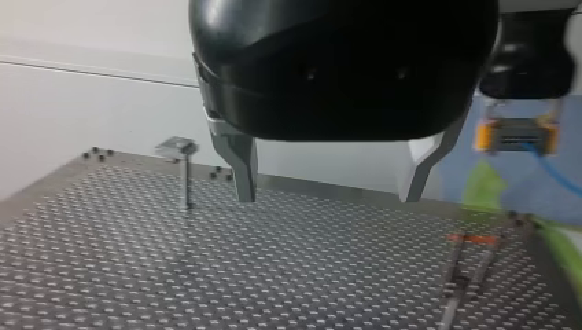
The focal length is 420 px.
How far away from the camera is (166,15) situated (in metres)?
1.382

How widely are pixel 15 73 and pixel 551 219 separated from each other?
148.0 centimetres

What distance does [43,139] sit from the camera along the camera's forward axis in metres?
1.360

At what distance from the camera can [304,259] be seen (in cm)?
55.0

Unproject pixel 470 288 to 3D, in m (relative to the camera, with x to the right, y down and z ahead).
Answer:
(0.143, 0.090, 0.343)

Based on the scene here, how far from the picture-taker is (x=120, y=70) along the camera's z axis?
1.233 meters

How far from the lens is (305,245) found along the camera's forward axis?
0.581 metres

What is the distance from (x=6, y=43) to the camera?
4.705 ft

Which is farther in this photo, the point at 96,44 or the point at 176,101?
the point at 96,44

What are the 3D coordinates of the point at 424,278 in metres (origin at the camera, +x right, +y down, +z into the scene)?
(0.167, 0.129, 0.540)

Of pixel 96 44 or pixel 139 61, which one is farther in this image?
pixel 96 44

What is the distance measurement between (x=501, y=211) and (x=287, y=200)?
37.6cm

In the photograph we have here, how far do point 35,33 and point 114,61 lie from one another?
41.4cm

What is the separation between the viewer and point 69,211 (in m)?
0.601

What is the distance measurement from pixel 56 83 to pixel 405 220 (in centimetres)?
113.7

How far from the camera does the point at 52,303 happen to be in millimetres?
439

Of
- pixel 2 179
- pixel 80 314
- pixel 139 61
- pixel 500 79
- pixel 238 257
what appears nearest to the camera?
pixel 500 79
